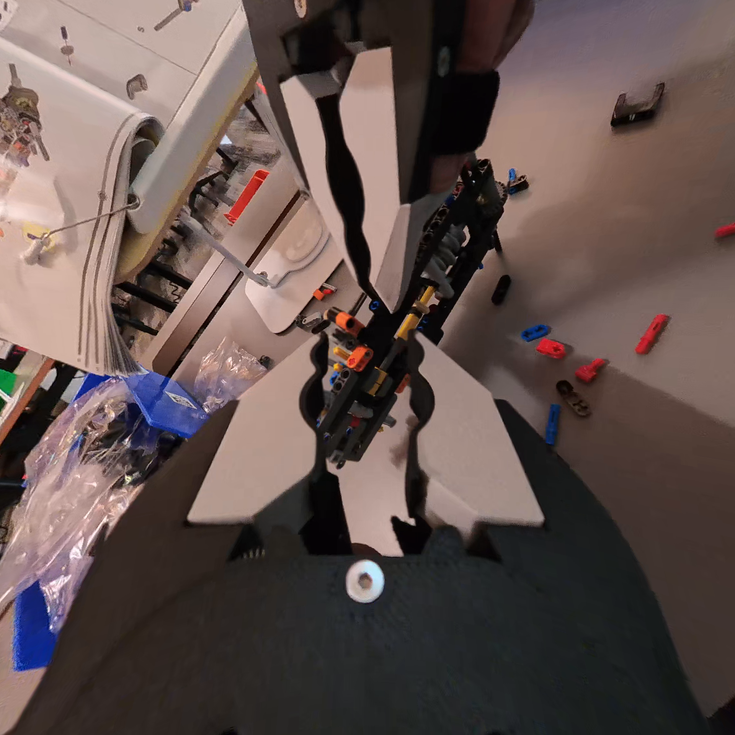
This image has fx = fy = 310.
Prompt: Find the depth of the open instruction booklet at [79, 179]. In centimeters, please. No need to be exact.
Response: 22 cm from the camera.

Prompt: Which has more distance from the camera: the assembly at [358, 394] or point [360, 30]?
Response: Farther: the assembly at [358, 394]

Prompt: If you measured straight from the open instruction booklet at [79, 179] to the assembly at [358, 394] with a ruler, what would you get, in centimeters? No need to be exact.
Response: Around 26 cm.

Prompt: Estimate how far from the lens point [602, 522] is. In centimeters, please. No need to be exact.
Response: Its depth is about 6 cm.

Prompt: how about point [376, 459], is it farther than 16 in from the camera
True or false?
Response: False

